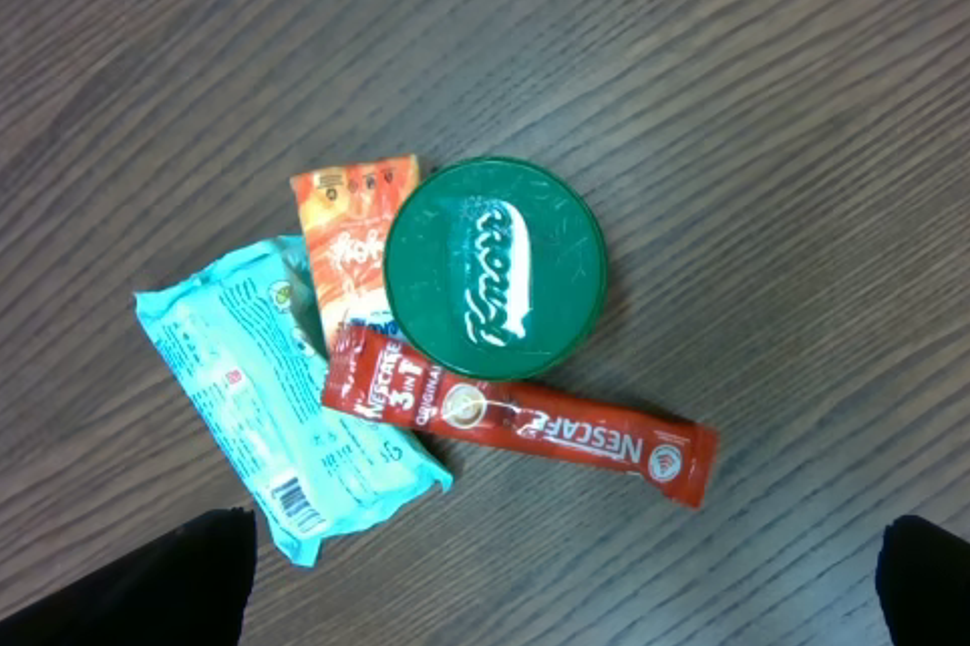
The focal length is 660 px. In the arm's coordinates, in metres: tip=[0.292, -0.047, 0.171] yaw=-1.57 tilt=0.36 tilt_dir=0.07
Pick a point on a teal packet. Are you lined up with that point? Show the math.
Teal packet: pixel (331, 469)
Where the gripper would land: (583, 360)
Error right in the image ≈ -0.101 m
Error up in the image ≈ -0.042 m
Image right, in the arm's axes = (cos(yaw), sin(yaw)) = (cos(-1.57), sin(-1.57)) = (0.001, -1.000)
Image up, in the arm's axes = (-sin(yaw), cos(yaw)) = (1.000, 0.001)
Move = error right * image right + error up * image up = -0.101 * (0.001, -1.000) + (-0.042) * (1.000, 0.001) = (-0.042, 0.101) m
Goal = tip + move = (0.292, -0.047) + (-0.042, 0.101) = (0.250, 0.054) m
Length of the move = sqrt((-0.042)^2 + 0.101^2) = 0.109 m
Lined up (within 0.02 m)? 0.109 >= 0.02, so no
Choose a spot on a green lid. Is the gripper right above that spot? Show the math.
Green lid: pixel (498, 252)
Where the gripper would land: (583, 360)
Error right in the image ≈ -0.024 m
Error up in the image ≈ 0.044 m
Image right, in the arm's axes = (cos(yaw), sin(yaw)) = (cos(-1.57), sin(-1.57)) = (0.001, -1.000)
Image up, in the arm's axes = (-sin(yaw), cos(yaw)) = (1.000, 0.001)
Move = error right * image right + error up * image up = -0.024 * (0.001, -1.000) + 0.044 * (1.000, 0.001) = (0.044, 0.024) m
Goal = tip + move = (0.292, -0.047) + (0.044, 0.024) = (0.336, -0.023) m
Length of the move = sqrt(0.044^2 + 0.024^2) = 0.050 m
Lined up (within 0.02 m)? 0.050 >= 0.02, so no
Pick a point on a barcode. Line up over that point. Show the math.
Barcode: pixel (290, 500)
Where the gripper would land: (583, 360)
Error right in the image ≈ -0.118 m
Error up in the image ≈ -0.055 m
Image right, in the arm's axes = (cos(yaw), sin(yaw)) = (cos(-1.57), sin(-1.57)) = (0.001, -1.000)
Image up, in the arm's axes = (-sin(yaw), cos(yaw)) = (1.000, 0.001)
Move = error right * image right + error up * image up = -0.118 * (0.001, -1.000) + (-0.055) * (1.000, 0.001) = (-0.055, 0.118) m
Goal = tip + move = (0.292, -0.047) + (-0.055, 0.118) = (0.237, 0.071) m
Length of the move = sqrt((-0.055)^2 + 0.118^2) = 0.130 m
Already lined up (within 0.02 m)? 0.130 >= 0.02, so no
